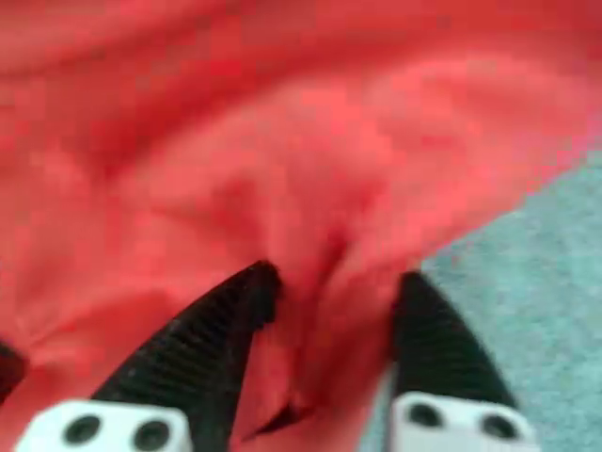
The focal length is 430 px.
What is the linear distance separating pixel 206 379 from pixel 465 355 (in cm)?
5.5

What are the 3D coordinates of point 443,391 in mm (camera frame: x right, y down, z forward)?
(29, 33, 83)

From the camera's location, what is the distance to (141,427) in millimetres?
74

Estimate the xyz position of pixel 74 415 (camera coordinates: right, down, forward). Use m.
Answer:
(-0.038, 0.034, 0.075)

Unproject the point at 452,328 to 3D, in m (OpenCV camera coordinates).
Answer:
(0.037, 0.025, 0.100)

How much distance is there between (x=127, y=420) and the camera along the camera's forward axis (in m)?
0.07

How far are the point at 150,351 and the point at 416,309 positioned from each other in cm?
6.4

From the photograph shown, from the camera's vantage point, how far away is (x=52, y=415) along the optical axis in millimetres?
74

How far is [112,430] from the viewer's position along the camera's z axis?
7.2 cm

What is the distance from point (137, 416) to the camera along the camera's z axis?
75mm

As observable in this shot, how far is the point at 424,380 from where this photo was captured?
3.38 inches

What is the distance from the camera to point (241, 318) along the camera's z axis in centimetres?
10.8

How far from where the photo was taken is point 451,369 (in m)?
0.09

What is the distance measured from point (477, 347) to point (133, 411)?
2.81 inches

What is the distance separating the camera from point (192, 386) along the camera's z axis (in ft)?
0.28
